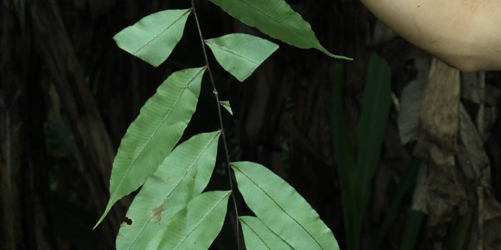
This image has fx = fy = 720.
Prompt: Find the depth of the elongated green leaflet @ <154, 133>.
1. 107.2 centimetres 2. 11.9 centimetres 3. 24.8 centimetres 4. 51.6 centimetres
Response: 4

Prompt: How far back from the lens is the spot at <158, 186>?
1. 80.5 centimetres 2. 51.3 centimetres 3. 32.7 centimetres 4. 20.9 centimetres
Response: 2

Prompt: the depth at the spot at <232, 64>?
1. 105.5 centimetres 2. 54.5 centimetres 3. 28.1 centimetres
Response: 2

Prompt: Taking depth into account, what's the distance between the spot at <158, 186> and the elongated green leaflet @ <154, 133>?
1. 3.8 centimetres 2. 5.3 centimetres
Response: 1

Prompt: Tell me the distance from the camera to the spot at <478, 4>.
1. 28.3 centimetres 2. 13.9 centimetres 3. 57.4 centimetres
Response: 3

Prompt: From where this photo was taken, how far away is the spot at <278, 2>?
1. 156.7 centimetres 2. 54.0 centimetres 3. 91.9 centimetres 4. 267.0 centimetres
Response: 2

